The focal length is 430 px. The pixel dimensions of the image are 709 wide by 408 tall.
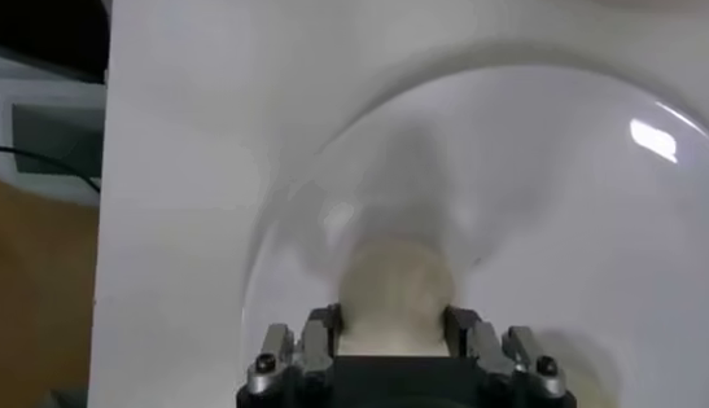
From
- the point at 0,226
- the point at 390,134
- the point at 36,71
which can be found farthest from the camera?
the point at 0,226

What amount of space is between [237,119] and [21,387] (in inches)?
42.02

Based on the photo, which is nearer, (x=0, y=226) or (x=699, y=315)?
(x=699, y=315)

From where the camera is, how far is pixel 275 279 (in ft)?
0.76

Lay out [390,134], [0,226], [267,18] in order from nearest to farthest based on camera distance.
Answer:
[390,134]
[267,18]
[0,226]

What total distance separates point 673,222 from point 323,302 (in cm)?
21.3

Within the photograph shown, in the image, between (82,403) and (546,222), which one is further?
(82,403)

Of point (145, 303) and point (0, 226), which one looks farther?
point (0, 226)

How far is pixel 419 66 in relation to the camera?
25.7 centimetres

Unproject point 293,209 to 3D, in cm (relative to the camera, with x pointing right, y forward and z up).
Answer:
(-3.2, 22.9, -0.3)

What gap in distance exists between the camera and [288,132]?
25.7 cm

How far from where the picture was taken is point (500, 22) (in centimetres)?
25.7

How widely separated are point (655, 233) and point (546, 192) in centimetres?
7.2

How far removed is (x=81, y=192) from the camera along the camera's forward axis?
81.6cm

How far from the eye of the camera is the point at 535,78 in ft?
0.75

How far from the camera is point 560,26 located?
0.26m

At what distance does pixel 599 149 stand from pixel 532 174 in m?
0.04

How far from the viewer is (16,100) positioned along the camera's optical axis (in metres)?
0.79

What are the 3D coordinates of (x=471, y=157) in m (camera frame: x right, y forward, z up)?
(0.067, 0.242, 0.027)

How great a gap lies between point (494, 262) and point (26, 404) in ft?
3.77

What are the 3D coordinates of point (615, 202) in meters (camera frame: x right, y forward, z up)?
(0.156, 0.246, 0.001)

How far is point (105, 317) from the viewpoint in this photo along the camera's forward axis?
0.26 metres
